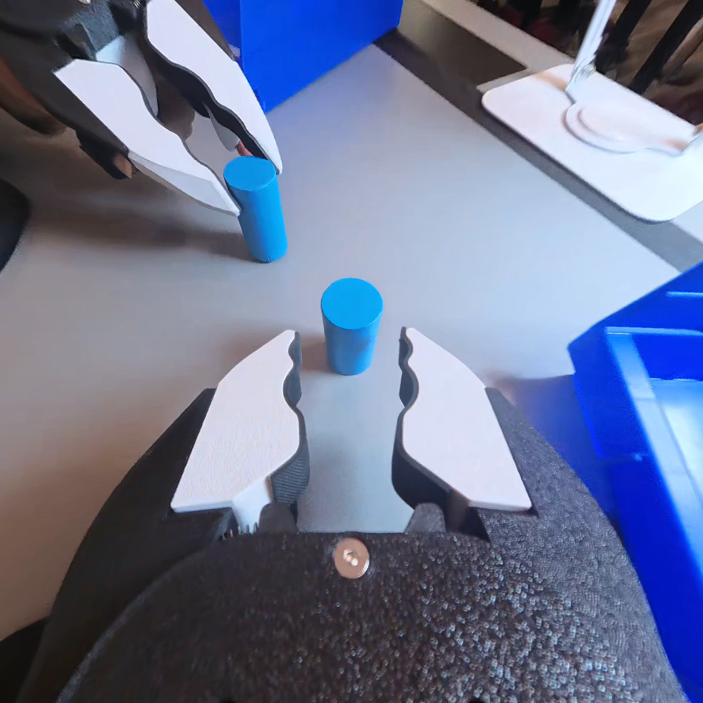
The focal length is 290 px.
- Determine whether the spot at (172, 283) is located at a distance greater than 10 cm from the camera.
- yes
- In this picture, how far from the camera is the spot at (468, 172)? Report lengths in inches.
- 10.8 in
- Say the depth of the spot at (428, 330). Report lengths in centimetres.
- 20.4 cm
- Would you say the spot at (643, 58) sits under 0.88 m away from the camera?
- no
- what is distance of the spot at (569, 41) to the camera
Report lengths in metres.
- 1.673 m
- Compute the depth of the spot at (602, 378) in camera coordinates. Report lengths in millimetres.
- 147 mm
